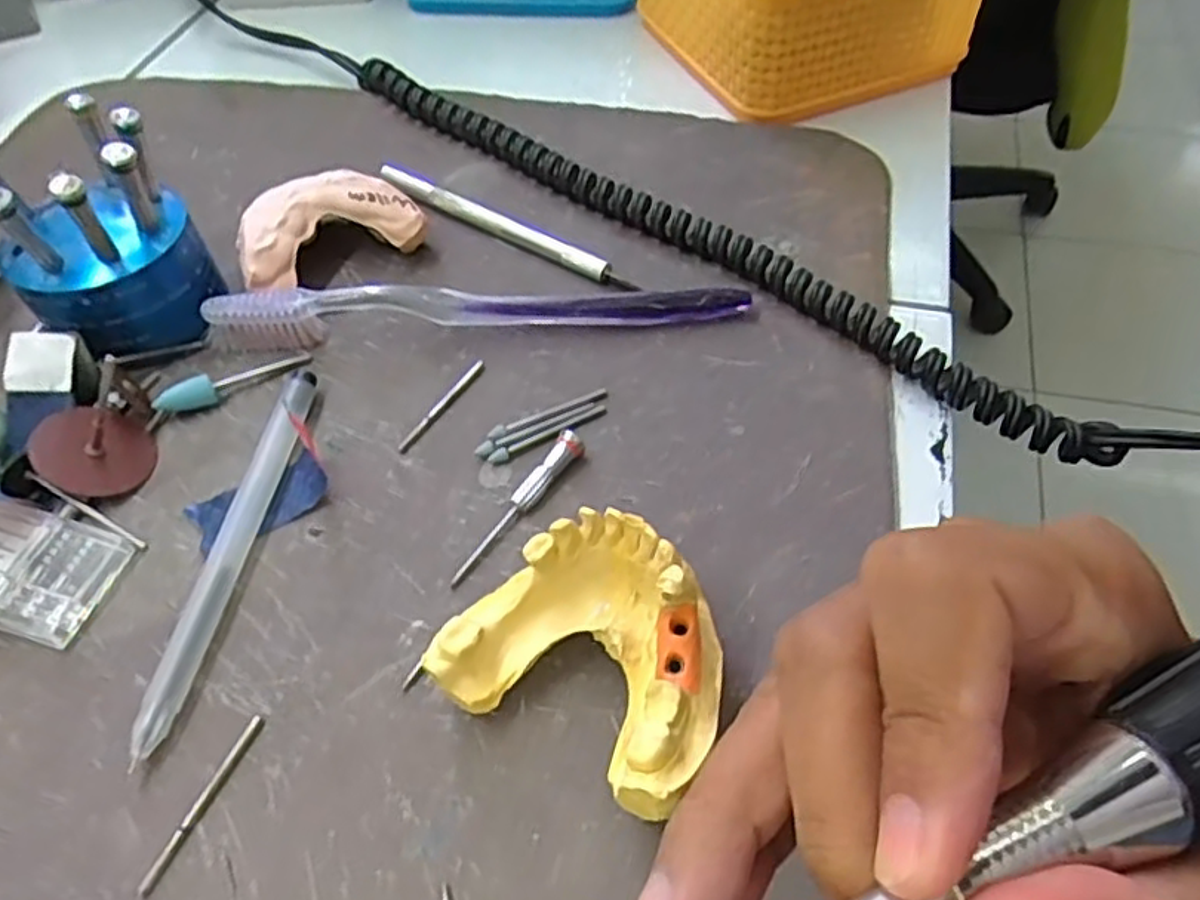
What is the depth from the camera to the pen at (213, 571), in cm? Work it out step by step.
Edges: (312, 372), (134, 770)
Actual size across the view ≈ 12.6 cm
Apparent size = √((312 − 134)² + (770 − 372)²) = 436 px
Focal length ≈ 850 px
Distance = focal length × actual size ÷ apparent size = 850 × 12.6 ÷ 436 = 24.6 cm
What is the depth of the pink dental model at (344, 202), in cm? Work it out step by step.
Edges: (238, 263), (422, 209)
Actual size across the view ≈ 7.1 cm
Apparent size = √((422 − 238)² + (263 − 209)²) = 192 px
Distance = focal length × actual size ÷ apparent size = 850 × 7.1 ÷ 192 = 31.4 cm
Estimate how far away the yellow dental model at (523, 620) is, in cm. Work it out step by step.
Edges: (444, 624), (693, 779)
Actual size across the view ≈ 7.2 cm
Apparent size = √((693 − 444)² + (779 − 624)²) = 293 px
Distance = focal length × actual size ÷ apparent size = 850 × 7.2 ÷ 293 = 20.9 cm
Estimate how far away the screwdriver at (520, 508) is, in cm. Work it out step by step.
Edges: (580, 439), (450, 582)
Actual size across the view ≈ 5.8 cm
Apparent size = √((580 − 450)² + (582 − 439)²) = 193 px
Distance = focal length × actual size ÷ apparent size = 850 × 5.8 ÷ 193 = 25.5 cm
